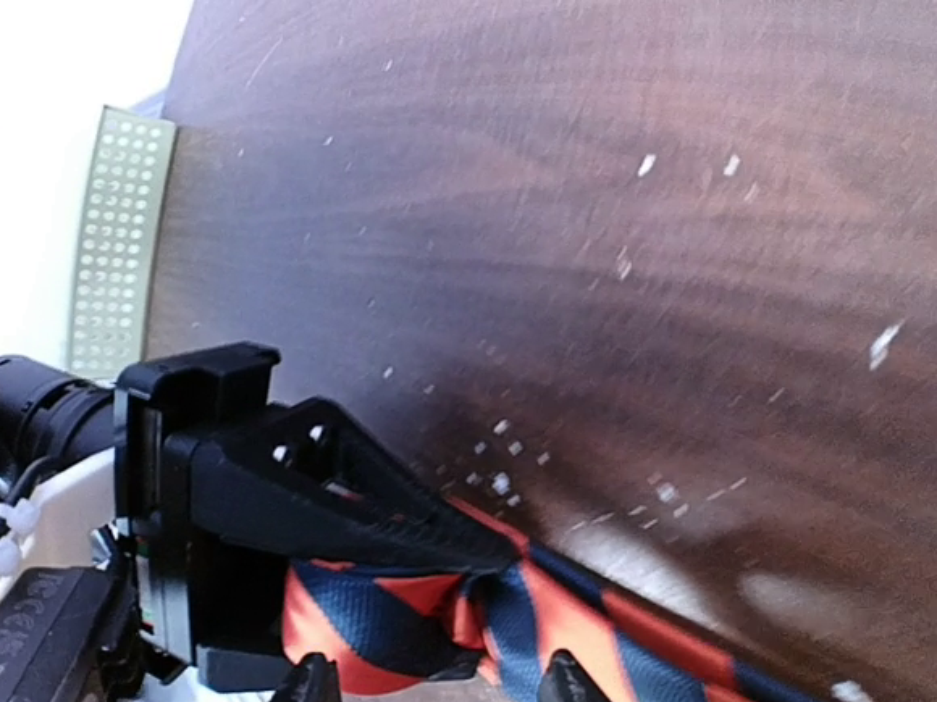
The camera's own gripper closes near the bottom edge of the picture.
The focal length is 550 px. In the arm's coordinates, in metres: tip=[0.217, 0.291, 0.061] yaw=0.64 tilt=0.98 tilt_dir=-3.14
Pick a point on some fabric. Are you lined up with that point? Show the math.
Fabric: at (396, 630)
Where the gripper would land if lowered vertically: (437, 677)
Offset right in the picture ≈ -0.031 m
Offset up in the picture ≈ -0.002 m
Picture right, in the arm's axes = (cos(yaw), sin(yaw)) = (cos(0.64), sin(0.64)) = (0.802, 0.597)
Picture up, in the arm's axes = (-sin(yaw), cos(yaw)) = (-0.597, 0.802)
Move = offset right * picture right + offset up * picture up = -0.031 * (0.802, 0.597) + (-0.002) * (-0.597, 0.802) = (-0.024, -0.020) m
Goal = tip + move = (0.217, 0.291) + (-0.024, -0.020) = (0.193, 0.271) m
Distance to move = sqrt((-0.024)^2 + (-0.020)^2) = 0.031 m
Lined up (within 0.02 m)? 0.031 >= 0.02, so no
